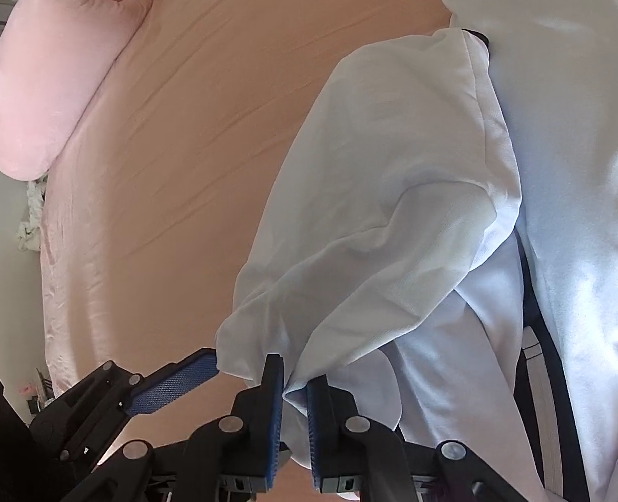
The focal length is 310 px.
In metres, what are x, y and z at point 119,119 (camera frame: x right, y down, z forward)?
(-0.282, -0.208, 0.376)

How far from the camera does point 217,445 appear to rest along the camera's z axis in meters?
0.06

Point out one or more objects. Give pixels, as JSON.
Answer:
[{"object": "white shirt", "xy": [549, 184]}, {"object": "pink pillow", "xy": [55, 68]}]

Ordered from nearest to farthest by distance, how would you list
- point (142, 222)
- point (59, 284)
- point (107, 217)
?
point (142, 222) < point (107, 217) < point (59, 284)

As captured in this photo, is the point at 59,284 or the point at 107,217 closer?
the point at 107,217

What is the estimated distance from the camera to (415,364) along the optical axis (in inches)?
4.61

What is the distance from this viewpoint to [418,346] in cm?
11.7

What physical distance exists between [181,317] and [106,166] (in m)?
0.30

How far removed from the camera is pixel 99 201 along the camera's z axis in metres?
0.38

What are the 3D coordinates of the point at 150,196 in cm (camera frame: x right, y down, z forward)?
(-15.5, -5.7, 27.5)

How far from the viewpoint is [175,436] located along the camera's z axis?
233 mm

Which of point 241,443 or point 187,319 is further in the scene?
point 187,319

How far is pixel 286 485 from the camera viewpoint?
16.2 centimetres

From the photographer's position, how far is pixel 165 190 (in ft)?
0.85

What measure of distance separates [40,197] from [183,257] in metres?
1.87

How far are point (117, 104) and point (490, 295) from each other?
0.55m

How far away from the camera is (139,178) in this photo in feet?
0.97

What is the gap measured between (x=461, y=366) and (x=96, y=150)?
1.879 ft
